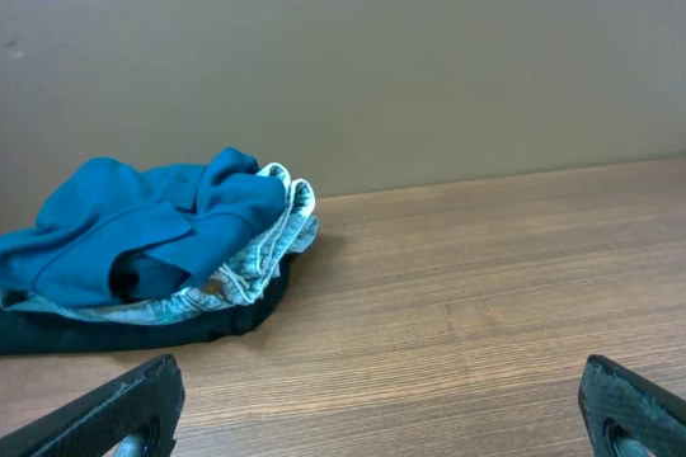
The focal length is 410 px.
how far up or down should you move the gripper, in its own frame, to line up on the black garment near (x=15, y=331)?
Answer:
17.0 cm down
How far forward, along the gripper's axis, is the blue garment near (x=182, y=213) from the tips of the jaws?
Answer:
27.3 cm
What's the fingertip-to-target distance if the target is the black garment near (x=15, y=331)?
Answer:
42.7 cm
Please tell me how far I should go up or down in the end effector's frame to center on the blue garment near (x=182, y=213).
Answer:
8.1 cm down
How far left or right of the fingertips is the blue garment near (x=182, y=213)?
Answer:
18.5 cm left
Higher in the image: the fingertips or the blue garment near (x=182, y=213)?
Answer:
the blue garment near (x=182, y=213)
